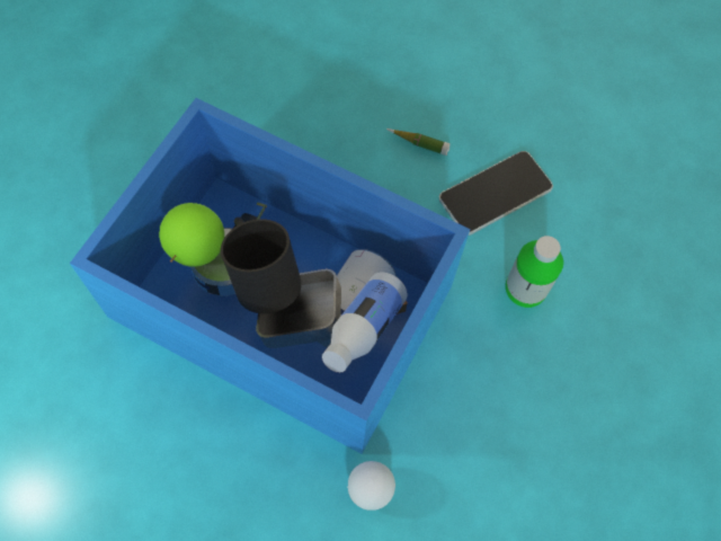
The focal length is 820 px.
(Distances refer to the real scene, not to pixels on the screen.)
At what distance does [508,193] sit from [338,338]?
1.305 feet

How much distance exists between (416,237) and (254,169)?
0.240 m

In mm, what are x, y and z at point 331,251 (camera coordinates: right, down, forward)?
(-39, -26, 1137)

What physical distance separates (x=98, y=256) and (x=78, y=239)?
0.193 m

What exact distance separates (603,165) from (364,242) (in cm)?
38.4

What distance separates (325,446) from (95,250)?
364 mm

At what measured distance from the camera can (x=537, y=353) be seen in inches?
42.83

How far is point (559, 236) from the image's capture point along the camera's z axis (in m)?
1.160

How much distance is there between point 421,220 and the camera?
98.1 cm

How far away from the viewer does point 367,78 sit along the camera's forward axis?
49.70 inches

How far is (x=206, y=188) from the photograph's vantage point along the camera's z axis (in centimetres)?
116.4

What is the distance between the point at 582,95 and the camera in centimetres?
126.1

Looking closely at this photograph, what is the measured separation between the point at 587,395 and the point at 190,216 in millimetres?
551

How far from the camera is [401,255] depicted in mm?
1090

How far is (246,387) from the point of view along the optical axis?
1.031 meters

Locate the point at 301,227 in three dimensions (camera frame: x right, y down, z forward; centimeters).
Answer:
(-8.2, -6.0, 115.2)

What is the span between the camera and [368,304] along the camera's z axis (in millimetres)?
945

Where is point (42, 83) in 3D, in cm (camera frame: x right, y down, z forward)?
(-47.5, -27.8, 124.1)
